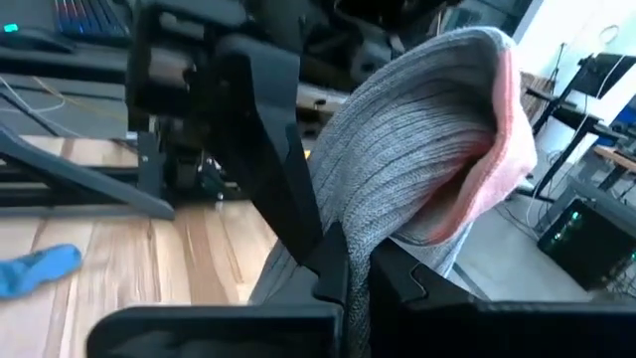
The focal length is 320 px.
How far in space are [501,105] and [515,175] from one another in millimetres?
26

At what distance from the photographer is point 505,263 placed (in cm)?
231.2

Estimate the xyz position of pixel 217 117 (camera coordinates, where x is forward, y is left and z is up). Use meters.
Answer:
(0.133, 0.044, 0.025)

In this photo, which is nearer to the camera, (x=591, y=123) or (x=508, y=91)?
(x=508, y=91)

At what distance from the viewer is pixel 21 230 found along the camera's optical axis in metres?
0.39

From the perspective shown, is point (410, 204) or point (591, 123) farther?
point (591, 123)

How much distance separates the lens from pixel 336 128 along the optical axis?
109 mm

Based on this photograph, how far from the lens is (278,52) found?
0.12m

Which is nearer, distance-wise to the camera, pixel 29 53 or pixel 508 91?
pixel 508 91

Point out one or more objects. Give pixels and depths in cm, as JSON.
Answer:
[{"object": "sock", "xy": [417, 170], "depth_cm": 9.1}]

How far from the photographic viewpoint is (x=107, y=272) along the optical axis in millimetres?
385

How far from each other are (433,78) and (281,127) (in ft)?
0.18

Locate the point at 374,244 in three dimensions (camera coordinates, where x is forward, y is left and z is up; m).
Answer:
(0.086, -0.013, -0.017)

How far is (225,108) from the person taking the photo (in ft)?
0.43

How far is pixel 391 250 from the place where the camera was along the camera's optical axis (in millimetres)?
82

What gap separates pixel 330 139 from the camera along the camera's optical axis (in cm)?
11.0

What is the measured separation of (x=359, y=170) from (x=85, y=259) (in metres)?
0.43

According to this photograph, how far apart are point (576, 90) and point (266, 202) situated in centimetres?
388.3
